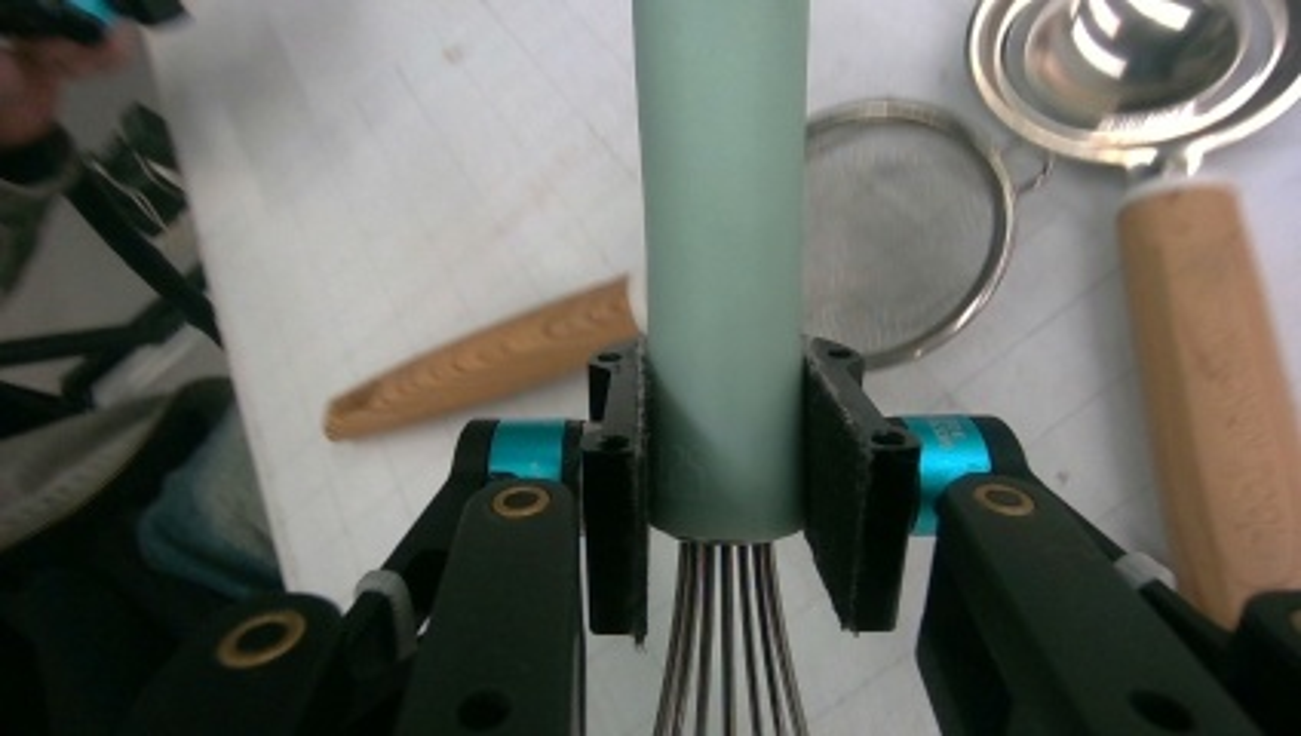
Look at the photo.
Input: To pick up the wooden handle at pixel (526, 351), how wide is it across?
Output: 1.7 cm
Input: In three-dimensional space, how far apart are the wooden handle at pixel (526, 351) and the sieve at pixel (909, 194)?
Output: 11.1 cm
